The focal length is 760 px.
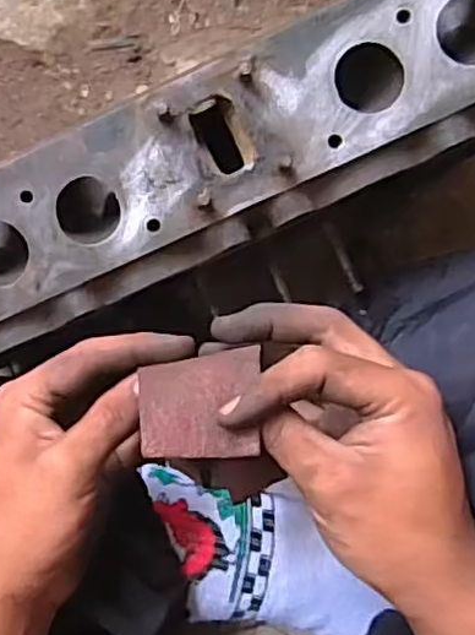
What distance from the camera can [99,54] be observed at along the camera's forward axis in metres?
0.567

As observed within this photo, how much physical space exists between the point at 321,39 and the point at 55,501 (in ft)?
0.848

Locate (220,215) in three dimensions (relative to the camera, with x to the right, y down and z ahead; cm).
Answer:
(-1.1, -5.4, 39.7)

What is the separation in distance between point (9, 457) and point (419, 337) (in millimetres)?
220

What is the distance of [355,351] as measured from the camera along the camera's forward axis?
370 mm

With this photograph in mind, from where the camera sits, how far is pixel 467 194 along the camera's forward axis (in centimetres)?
56.8

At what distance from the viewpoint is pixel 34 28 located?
56.0cm

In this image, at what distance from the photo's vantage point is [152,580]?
41.6cm

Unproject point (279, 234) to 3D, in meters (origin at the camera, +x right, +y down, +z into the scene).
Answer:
(0.024, -0.053, 0.481)

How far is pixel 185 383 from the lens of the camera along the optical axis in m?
0.344

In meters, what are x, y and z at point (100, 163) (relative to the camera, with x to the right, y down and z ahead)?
(-0.072, -0.081, 0.386)

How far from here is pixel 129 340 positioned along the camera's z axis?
357 mm

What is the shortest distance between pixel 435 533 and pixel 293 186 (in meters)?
0.177

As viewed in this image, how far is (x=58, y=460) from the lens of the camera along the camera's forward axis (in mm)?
328

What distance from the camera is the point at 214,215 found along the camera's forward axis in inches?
15.65
